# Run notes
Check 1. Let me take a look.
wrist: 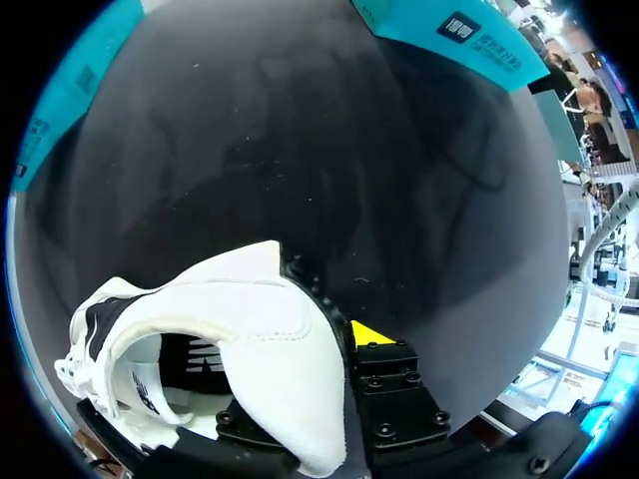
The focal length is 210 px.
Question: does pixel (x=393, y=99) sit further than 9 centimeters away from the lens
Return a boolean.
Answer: true

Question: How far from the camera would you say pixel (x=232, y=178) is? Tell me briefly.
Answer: Pixel (x=232, y=178) has a depth from the camera of 14.0 centimeters.

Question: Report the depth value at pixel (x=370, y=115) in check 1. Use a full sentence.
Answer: The range from the camera to pixel (x=370, y=115) in check 1 is 16.5 centimeters.

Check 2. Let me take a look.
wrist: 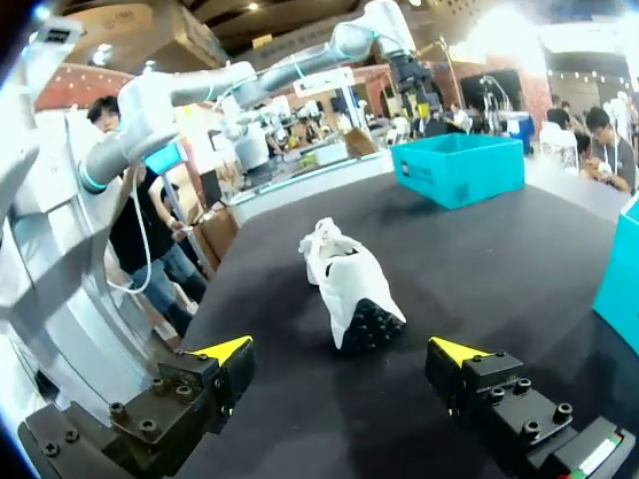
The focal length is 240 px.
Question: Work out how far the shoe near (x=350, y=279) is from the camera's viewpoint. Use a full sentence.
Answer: The estimated depth of the shoe near (x=350, y=279) from the camera is 23.8 centimeters.

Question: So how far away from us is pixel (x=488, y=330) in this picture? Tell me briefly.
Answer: Measured from the camera, pixel (x=488, y=330) is 22.3 centimeters away.

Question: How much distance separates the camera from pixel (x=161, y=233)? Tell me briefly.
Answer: The scene depth at pixel (x=161, y=233) is 110.5 centimeters.

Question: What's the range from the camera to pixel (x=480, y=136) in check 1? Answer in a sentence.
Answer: The camera's distance to pixel (x=480, y=136) in check 1 comes out to 20.4 centimeters.

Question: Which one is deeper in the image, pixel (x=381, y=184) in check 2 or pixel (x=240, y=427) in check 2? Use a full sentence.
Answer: Looking at pixel (x=240, y=427) in check 2 and pixel (x=381, y=184) in check 2, the one further back is pixel (x=381, y=184) in check 2.

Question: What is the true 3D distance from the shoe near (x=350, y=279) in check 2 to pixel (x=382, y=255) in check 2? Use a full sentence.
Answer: The shoe near (x=350, y=279) in check 2 and pixel (x=382, y=255) in check 2 are 23.6 centimeters apart.

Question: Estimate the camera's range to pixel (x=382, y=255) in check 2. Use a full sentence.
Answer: The range from the camera to pixel (x=382, y=255) in check 2 is 45.6 centimeters.

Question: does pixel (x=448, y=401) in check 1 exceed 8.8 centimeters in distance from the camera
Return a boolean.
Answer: true

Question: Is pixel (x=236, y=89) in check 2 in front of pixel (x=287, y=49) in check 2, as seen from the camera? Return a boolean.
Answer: true

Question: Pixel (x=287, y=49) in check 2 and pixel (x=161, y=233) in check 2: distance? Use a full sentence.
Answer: The segment joining pixel (x=287, y=49) in check 2 and pixel (x=161, y=233) in check 2 has a length of 666.4 centimeters.

